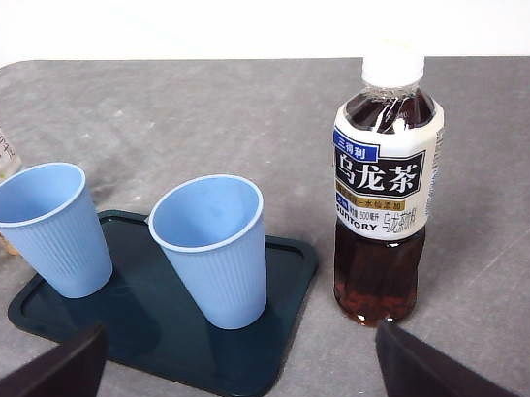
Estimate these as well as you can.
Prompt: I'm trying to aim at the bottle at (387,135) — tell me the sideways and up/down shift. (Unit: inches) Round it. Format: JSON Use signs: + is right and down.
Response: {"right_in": 3, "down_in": -1}

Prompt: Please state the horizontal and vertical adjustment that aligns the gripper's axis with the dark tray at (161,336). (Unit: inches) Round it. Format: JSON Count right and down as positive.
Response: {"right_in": -3, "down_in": 6}

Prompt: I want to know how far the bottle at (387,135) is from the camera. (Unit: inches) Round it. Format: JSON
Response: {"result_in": 9}

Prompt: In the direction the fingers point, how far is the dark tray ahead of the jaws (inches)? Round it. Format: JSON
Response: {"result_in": 8}

